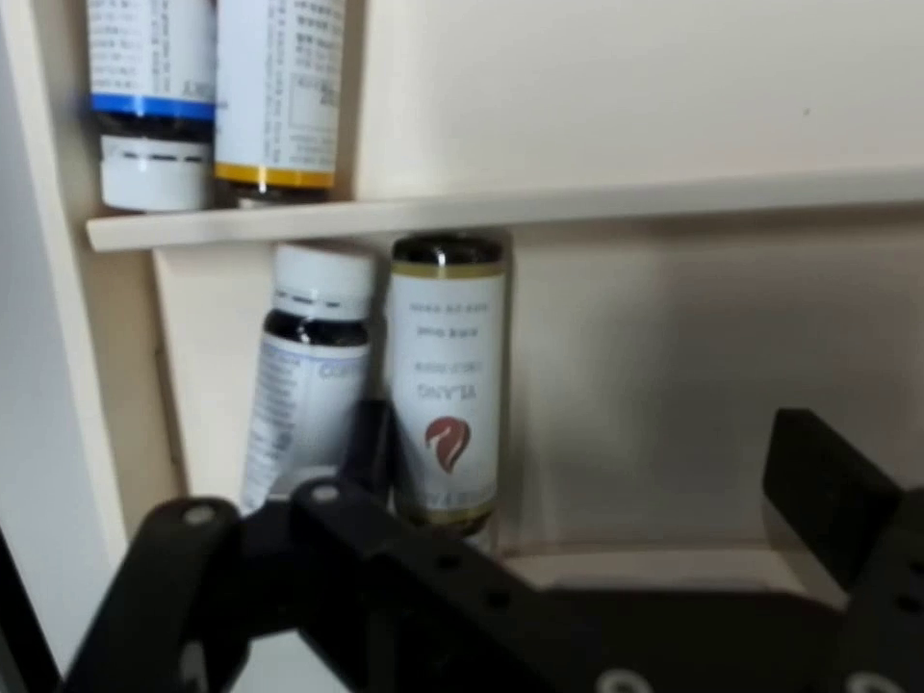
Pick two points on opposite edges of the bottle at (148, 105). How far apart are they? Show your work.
Physical size ≈ 2.2 cm
Edges: (91, 105), (214, 105)
Size in the image = 214 − 91 = 123 px
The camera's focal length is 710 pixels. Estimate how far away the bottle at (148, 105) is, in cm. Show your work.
Distance = focal length × physical size / size in the image = 710 × 2.2 / 123 = 12.7 cm
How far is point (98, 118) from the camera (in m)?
0.137
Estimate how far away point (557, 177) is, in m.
0.158
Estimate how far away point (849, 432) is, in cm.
16.8
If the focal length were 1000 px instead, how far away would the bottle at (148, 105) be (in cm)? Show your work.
Distance = focal length × physical size / size in the image = 1000 × 2.2 / 123 = 17.9 cm
